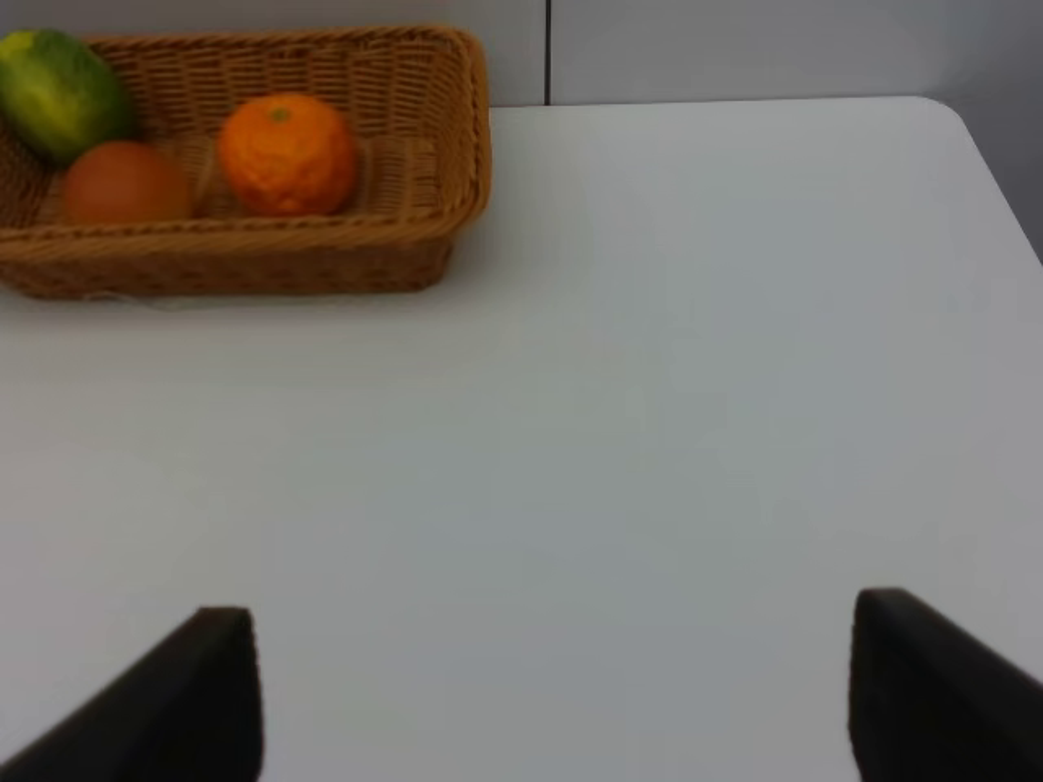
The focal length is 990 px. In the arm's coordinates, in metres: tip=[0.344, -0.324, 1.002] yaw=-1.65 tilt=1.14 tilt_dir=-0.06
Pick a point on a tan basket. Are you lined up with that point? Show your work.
Tan basket: pixel (246, 251)
Where the gripper would land if lowered vertically: below the picture
Offset right in the picture ~ -0.133 m
Offset up in the picture ~ 0.324 m
Picture right, in the arm's axes = (cos(yaw), sin(yaw)) = (cos(-1.65), sin(-1.65)) = (-0.079, -0.997)
Picture up, in the arm's axes = (-sin(yaw), cos(yaw)) = (0.997, -0.079)
Move = offset right * picture right + offset up * picture up = -0.133 * (-0.079, -0.997) + 0.324 * (0.997, -0.079) = (0.334, 0.107) m
Goal = tip + move = (0.344, -0.324) + (0.334, 0.107) = (0.678, -0.217) m
Distance to move = sqrt(0.334**2 + 0.107**2) = 0.351 m
Lined up (within 0.02 m)? 0.351 >= 0.02, so no
